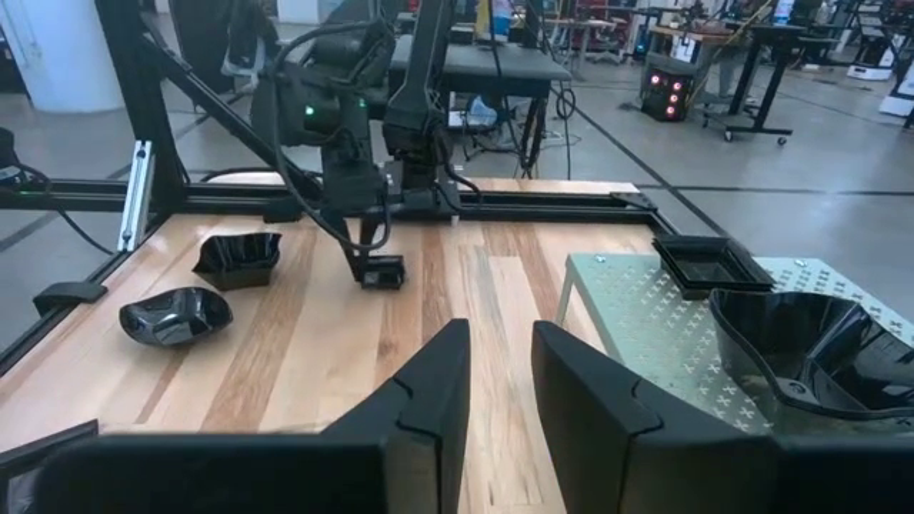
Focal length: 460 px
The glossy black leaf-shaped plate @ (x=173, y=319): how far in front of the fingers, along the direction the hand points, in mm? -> 302 mm.
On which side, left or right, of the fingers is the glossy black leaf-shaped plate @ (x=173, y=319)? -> Left.
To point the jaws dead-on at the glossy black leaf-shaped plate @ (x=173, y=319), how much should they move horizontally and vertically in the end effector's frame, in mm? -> Left: 286 mm; down: 153 mm.
